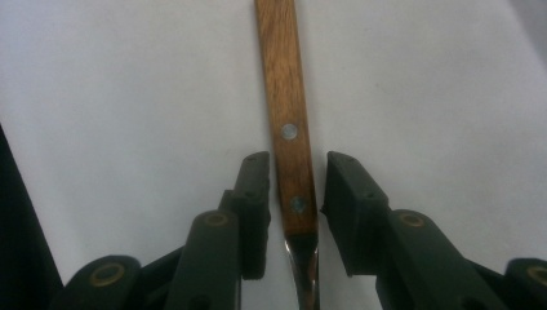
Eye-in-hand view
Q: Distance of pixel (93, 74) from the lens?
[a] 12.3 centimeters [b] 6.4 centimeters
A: a
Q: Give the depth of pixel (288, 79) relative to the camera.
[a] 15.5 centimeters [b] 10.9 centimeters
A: b
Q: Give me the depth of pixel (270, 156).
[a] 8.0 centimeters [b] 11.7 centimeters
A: b
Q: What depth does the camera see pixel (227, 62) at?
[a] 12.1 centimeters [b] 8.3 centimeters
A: a
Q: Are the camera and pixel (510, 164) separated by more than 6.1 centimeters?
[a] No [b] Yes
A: b
